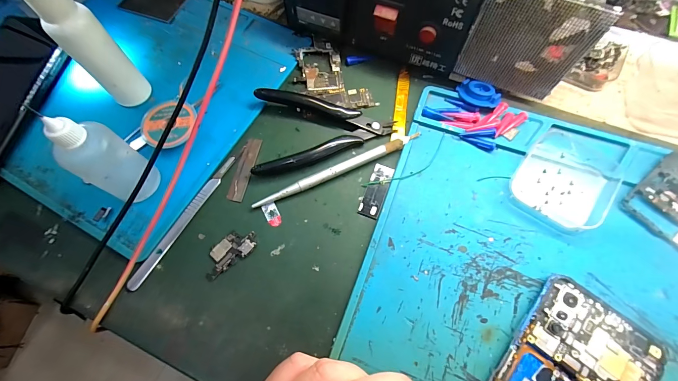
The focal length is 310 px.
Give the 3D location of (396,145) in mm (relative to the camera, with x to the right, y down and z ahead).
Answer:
(47, -36, 248)

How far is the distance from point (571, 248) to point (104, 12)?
18.36 inches

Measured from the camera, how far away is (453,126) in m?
0.254

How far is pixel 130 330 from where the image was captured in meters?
0.205

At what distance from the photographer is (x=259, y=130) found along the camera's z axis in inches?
10.33

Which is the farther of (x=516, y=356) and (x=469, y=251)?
(x=469, y=251)

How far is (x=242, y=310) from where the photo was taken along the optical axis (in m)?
0.210

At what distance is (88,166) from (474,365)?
10.65 inches

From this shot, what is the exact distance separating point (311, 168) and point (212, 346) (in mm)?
144

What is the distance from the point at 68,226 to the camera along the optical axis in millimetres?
233

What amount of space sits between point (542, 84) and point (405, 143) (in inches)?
4.70

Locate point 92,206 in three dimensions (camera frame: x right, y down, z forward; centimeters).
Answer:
(-18.8, 1.2, 23.3)

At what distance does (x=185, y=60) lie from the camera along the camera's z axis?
0.971 ft

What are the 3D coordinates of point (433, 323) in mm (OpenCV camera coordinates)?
(62, 88, 201)

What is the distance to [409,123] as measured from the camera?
0.262m

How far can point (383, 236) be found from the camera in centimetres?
22.4

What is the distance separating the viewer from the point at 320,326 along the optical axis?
0.670 feet

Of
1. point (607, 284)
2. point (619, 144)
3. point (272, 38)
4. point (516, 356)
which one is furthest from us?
point (272, 38)

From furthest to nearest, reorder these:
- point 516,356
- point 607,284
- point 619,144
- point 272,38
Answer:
1. point 272,38
2. point 619,144
3. point 607,284
4. point 516,356

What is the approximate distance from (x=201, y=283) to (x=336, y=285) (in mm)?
95

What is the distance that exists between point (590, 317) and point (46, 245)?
38.0 cm

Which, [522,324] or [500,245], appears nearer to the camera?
[522,324]

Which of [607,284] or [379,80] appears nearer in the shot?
[607,284]
